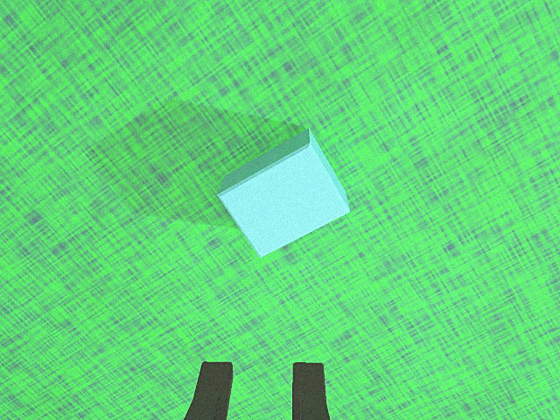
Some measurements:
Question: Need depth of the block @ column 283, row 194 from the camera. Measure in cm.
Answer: 25

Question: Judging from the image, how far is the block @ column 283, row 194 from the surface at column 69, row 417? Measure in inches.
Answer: 10

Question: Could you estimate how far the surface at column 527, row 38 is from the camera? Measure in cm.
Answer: 25

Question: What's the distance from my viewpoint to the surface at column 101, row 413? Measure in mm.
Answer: 361

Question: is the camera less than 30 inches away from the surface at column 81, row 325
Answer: yes

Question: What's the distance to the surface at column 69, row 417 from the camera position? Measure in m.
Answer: 0.36

